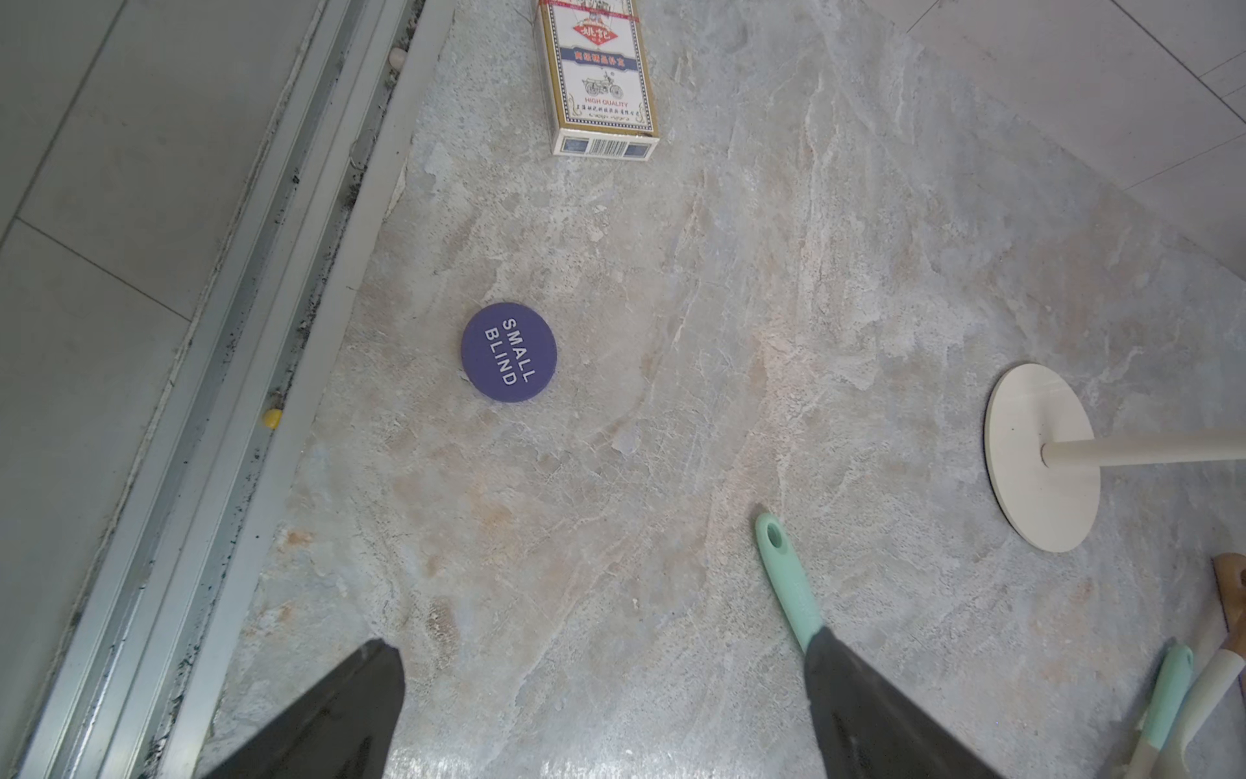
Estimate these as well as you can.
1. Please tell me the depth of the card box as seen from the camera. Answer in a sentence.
In camera coordinates, the card box has a depth of 23.9 cm.
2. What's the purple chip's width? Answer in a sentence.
The purple chip is roughly 4.7 cm across.
